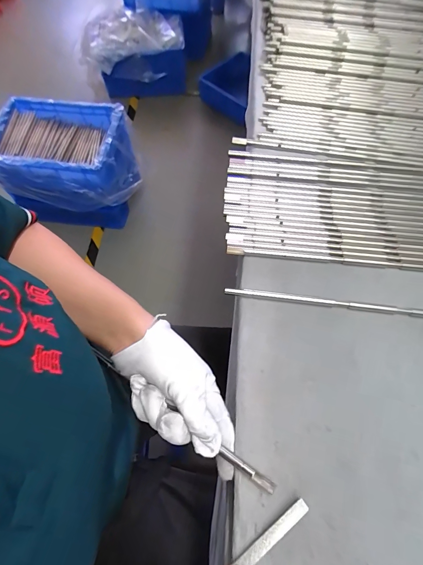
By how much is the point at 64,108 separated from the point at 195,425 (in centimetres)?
118.8

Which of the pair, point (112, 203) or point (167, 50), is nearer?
point (112, 203)

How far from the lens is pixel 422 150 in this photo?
399 mm

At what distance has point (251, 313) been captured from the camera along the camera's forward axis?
0.317 meters

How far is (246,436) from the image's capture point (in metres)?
0.264

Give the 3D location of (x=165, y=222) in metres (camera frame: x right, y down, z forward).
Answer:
(-0.248, -0.323, 1.767)

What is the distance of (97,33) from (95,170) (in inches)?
30.45

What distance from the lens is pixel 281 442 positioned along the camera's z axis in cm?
26.1

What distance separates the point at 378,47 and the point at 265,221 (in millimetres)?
327

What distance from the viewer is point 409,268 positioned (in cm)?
33.1

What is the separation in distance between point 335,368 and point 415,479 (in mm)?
100

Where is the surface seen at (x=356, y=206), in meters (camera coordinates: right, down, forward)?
(0.166, -0.086, 0.366)

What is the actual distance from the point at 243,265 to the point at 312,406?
15.8 centimetres

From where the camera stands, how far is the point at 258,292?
318 mm

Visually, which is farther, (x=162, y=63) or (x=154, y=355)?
(x=162, y=63)

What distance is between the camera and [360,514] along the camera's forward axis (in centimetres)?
23.8

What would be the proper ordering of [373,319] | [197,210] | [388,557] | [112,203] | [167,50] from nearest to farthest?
[388,557] → [373,319] → [112,203] → [167,50] → [197,210]

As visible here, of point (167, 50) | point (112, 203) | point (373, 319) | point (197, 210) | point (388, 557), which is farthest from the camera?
point (197, 210)

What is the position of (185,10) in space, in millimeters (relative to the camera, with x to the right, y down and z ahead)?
(-108, -1157, 1396)

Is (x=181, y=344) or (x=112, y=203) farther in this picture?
(x=112, y=203)

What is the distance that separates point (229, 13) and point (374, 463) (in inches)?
88.11

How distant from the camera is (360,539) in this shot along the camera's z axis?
231 millimetres

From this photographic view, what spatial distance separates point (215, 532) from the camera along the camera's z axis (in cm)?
30.8
